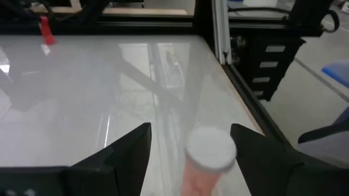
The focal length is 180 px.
Question: What lateral correction lines the TCP up with the pinkish bottle at pixel x=207, y=160? Reply in plain English.
Answer: Roughly 0.4 centimetres to the right.

